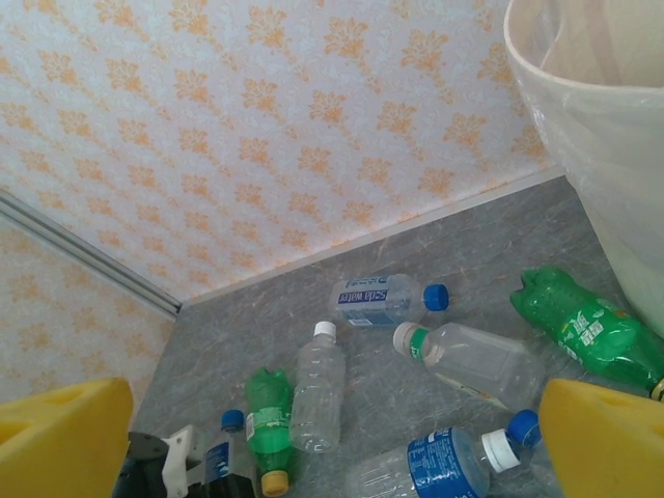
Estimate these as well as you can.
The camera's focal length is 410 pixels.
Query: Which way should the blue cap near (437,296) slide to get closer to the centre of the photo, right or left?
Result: Left.
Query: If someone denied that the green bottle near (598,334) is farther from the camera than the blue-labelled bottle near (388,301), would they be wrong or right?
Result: Right.
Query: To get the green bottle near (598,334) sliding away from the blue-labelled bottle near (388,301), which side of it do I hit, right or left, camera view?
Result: Left.
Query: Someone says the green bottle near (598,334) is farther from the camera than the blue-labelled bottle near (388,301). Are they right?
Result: No.
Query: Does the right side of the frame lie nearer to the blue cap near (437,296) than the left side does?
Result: Yes.
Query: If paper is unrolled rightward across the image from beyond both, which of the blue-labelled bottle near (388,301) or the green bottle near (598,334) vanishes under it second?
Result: The green bottle.
